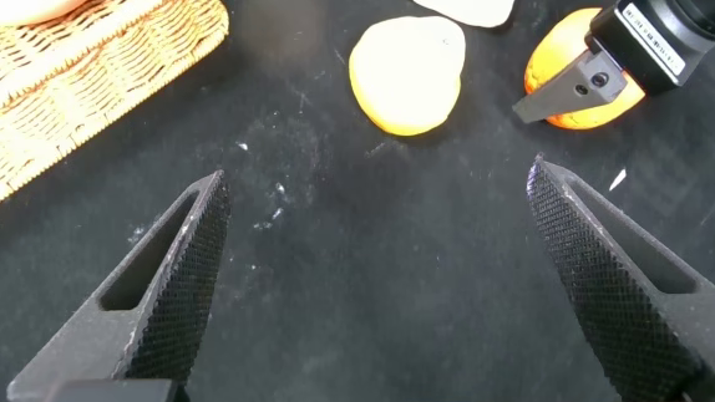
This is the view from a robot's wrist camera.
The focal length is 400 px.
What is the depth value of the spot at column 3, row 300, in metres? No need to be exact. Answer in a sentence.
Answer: From the lens, the spot at column 3, row 300 is about 0.21 m away.
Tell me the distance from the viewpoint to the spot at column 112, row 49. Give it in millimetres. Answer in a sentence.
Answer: From the lens, the spot at column 112, row 49 is about 204 mm away.
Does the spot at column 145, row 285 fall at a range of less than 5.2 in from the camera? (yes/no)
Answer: yes
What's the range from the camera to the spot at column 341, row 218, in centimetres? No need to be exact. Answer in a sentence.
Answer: The spot at column 341, row 218 sits 25 cm from the camera.
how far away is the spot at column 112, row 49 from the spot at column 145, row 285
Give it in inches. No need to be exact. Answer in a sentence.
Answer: The actual distance between the spot at column 145, row 285 and the spot at column 112, row 49 is close to 7 in.
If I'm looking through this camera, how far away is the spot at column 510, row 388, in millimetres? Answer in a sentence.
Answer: The spot at column 510, row 388 appears at a camera distance of 240 mm.
